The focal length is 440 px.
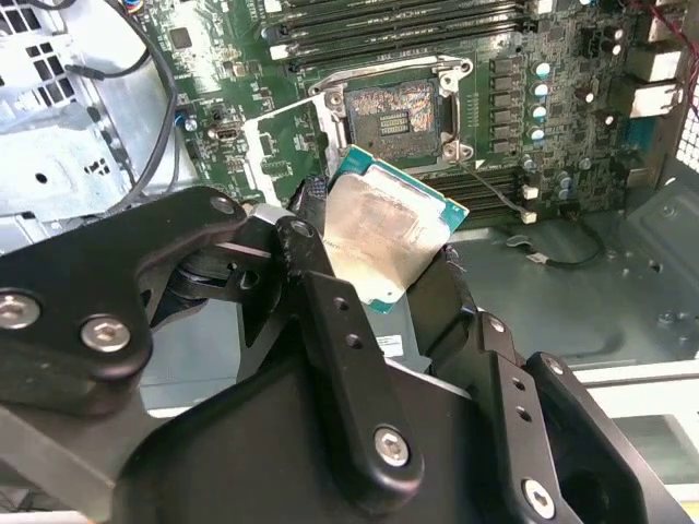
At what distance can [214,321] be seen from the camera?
29.7cm

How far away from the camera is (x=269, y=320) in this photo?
0.325 ft

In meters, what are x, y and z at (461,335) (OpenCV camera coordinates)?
(0.031, 0.021, 0.119)

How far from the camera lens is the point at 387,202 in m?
0.137

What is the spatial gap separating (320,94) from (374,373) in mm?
230

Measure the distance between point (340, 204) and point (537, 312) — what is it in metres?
0.175

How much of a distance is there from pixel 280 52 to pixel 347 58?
42 millimetres

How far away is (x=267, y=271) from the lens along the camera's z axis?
0.108m

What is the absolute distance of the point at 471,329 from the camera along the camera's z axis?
0.381 feet

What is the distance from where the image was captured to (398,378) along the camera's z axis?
8.5 cm

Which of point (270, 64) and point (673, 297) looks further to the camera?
point (270, 64)

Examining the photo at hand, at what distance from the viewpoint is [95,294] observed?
0.065m

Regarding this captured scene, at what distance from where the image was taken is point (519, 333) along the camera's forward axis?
0.247 m

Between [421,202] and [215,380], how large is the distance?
17.1 cm

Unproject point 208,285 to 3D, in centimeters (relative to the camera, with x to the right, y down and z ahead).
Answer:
(-3.2, 0.6, 10.0)

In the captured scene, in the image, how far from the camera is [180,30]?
25.7 centimetres

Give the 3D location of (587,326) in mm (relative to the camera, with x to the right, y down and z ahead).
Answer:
(134, 38, 241)

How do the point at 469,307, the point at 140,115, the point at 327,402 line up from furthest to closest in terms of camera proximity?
the point at 140,115 → the point at 469,307 → the point at 327,402

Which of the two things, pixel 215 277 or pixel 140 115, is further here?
pixel 140 115

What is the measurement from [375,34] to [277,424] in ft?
0.812

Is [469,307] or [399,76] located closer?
[469,307]

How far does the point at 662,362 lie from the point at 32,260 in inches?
10.35

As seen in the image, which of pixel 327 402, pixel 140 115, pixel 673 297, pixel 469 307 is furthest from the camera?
pixel 140 115
